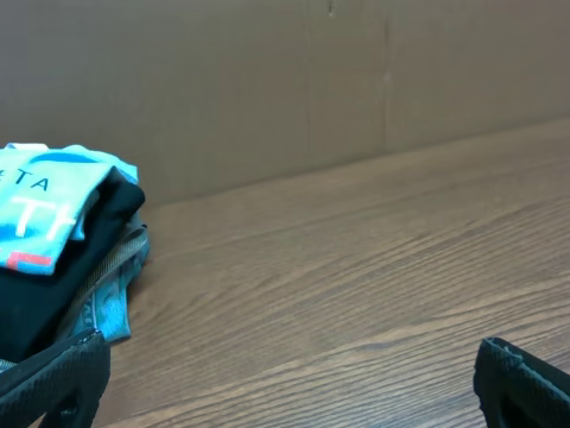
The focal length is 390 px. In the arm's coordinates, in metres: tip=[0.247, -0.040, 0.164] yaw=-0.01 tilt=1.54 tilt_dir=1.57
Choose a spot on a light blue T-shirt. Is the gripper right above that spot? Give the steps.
Light blue T-shirt: at (1, 200)
Where the gripper would land: below the image
Gap right in the image ≈ -0.225 m
Gap up in the image ≈ 0.189 m
Image right, in the arm's axes = (cos(yaw), sin(yaw)) = (cos(-0.01), sin(-0.01)) = (1.000, -0.010)
Image up, in the arm's axes = (-sin(yaw), cos(yaw)) = (0.010, 1.000)
Move = gap right · image right + gap up · image up = -0.225 · (1.000, -0.010) + 0.189 · (0.010, 1.000) = (-0.223, 0.191) m
Goal = tip + move = (0.247, -0.040) + (-0.223, 0.191) = (0.024, 0.151) m
Length of the move = √((-0.223)² + 0.191²) = 0.294 m
Lined up (within 0.02 m)? 0.294 ≥ 0.02, so no
